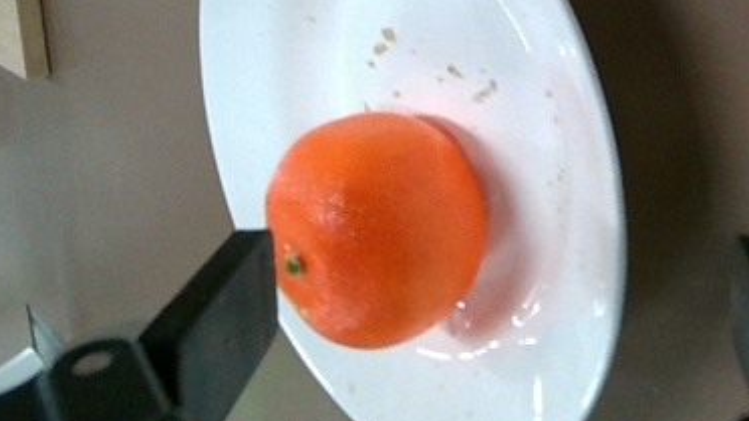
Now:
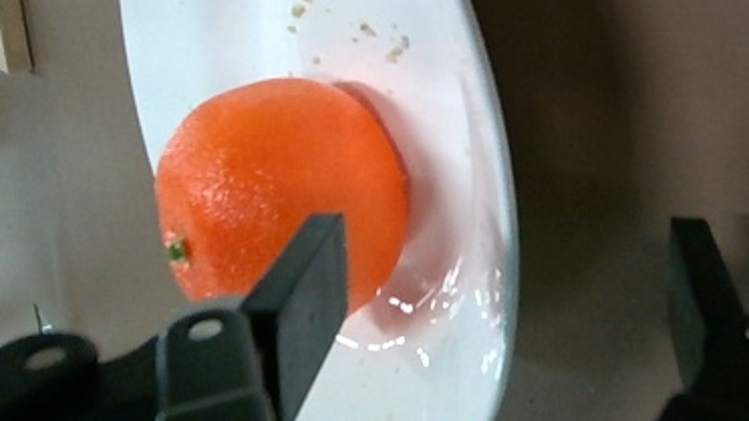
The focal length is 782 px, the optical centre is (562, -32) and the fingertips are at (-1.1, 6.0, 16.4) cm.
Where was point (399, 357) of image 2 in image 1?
[478, 362]
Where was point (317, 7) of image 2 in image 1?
[400, 47]
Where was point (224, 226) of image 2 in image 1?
[344, 246]
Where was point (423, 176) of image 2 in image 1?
[502, 202]
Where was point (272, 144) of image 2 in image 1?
[383, 174]
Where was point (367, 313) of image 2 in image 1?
[445, 324]
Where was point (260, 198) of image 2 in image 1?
[376, 221]
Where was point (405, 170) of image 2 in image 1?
[485, 196]
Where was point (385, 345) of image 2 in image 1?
[464, 352]
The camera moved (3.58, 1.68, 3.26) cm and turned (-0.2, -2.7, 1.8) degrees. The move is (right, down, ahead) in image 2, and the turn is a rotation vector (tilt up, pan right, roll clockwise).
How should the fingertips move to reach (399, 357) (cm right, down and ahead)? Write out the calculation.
Same point in image 1: (478, 362)
Lens distortion: small
Corrected for the turn = (478, 362) rotated by (0.2, 2.7, -1.8) degrees = (528, 359)
Shift in x = 528 − 399 = 129 px
Pixels from centre = 528 − 562 = -34 px
Depth = (focal length × move right − pixels from centre × move ahead) ÷ shift = (782 × 3.58 − (-34) × 3.26) ÷ 129 = (2799.56 − (-110.84)) ÷ 129 = 2910.4 ÷ 129 = 22.6 cm
Right of the camera = (x − centre x) × depth ÷ focal length = (399 − 562) × 22.6 ÷ 782 = -4.7 cm
Down from the camera = (y − centre y) × depth ÷ focal length = (357 − (-32)) × 22.6 ÷ 782 = 11.2 cm
From the fingertips = (right, down, depth) − fingertips = (-4.7, 11.2, 22.6) − (-1.1, 6.0, 16.4) = (-3.6, 5.2, 6.2) cm
If I closed now, would that point be between the fingertips? no
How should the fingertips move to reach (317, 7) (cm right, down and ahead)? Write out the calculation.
Same point in image 1: (400, 47)
Lens distortion: small
Corrected for the turn = (400, 47) rotated by (0.2, 2.7, -1.8) degrees = (441, 48)
Shift in x = 441 − 317 = 124 px
Pixels from centre = 441 − 562 = -121 px
Depth = (focal length × move right − pixels from centre × move ahead) ÷ shift = (782 × 3.58 − (-121) × 3.26) ÷ 124 = (2799.56 − (-394.46)) ÷ 124 = 3194.02 ÷ 124 = 25.8 cm
Right of the camera = (x − centre x) × depth ÷ focal length = (317 − 562) × 25.8 ÷ 782 = -8.1 cm
Down from the camera = (y − centre y) × depth ÷ focal length = (7 − (-32)) × 25.8 ÷ 782 = 1.3 cm
From the fingertips = (right, down, depth) − fingertips = (-8.1, 1.3, 25.8) − (-1.1, 6.0, 16.4) = (-7.0, -4.7, 9.4) cm
If I closed now, would that point be between the fingertips? no
